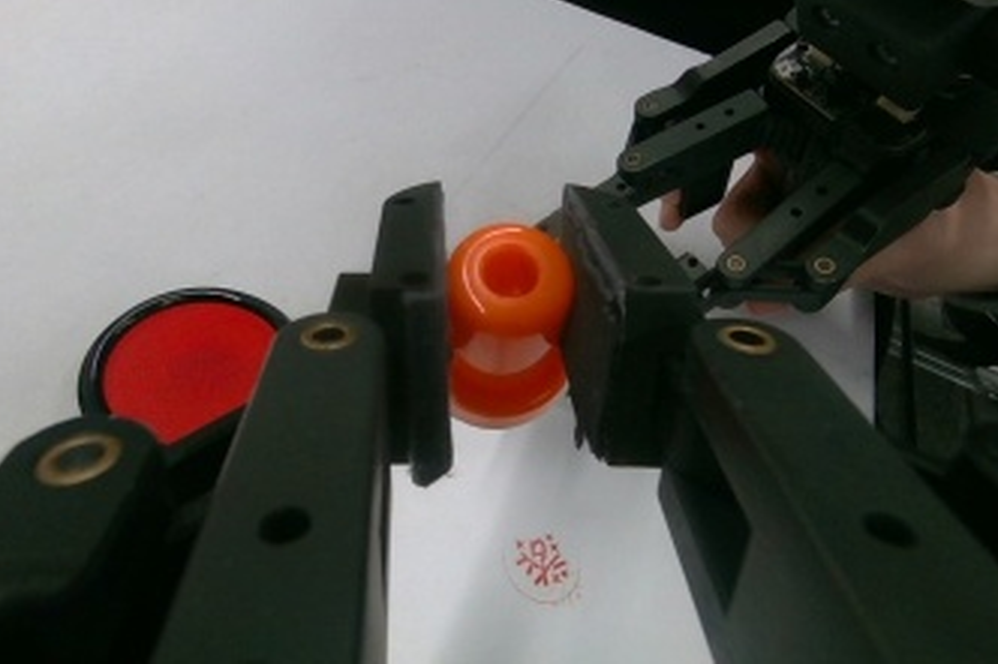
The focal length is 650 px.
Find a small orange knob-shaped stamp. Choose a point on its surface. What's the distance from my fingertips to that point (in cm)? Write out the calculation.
Where the fingertips would meet: at (485, 275), depth ~ 10.8 cm
Small orange knob-shaped stamp: at (512, 283), depth ~ 10.0 cm
Forward = object depth - fingertip depth = 10.0 - 10.8 = -0.8 cm
Right of the fingertips ~ 0.4 cm
Down from the fingertips ~ 0.2 cm
Straight-line distance = sqrt(forward**2 + right**2 + down**2) = sqrt((-0.8)**2 + 0.4**2 + 0.2**2) = 0.9 cm
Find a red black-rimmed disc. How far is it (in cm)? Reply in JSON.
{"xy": [172, 371], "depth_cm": 20.3}
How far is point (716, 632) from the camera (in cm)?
6.9
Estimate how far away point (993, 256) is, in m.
0.215
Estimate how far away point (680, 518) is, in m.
0.077
